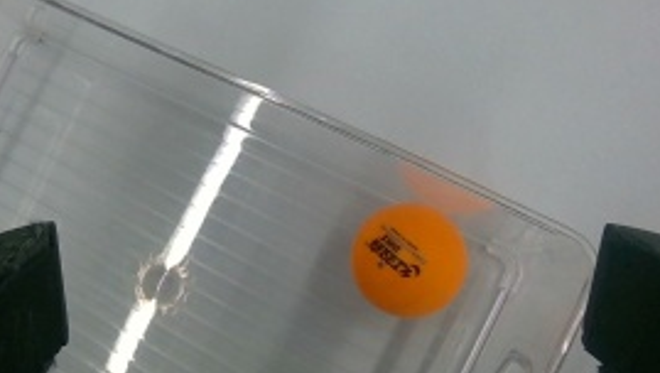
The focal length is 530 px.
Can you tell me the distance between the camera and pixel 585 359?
0.211 meters

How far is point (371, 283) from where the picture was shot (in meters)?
0.184

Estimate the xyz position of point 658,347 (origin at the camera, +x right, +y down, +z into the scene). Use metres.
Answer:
(0.046, 0.023, 0.079)

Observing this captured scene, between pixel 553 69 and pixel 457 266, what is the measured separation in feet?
0.324

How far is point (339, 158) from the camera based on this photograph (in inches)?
9.13

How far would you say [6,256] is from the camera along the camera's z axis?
70mm

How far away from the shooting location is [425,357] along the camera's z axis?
0.710 feet

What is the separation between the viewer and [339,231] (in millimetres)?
226

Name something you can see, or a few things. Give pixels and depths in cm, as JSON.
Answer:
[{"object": "ball", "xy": [408, 256], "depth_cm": 17.7}]

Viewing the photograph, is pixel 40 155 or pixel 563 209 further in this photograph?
pixel 40 155

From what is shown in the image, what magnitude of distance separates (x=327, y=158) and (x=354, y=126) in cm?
1.8

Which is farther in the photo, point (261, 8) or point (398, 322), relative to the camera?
point (261, 8)

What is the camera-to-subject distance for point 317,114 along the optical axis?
237 mm

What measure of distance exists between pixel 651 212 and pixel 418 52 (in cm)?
11.1

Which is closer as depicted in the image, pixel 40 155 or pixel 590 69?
pixel 590 69

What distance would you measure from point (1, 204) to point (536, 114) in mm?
249

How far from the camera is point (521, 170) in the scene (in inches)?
8.81

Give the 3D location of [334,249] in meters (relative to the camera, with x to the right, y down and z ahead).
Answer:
(0.002, 0.026, 0.226)
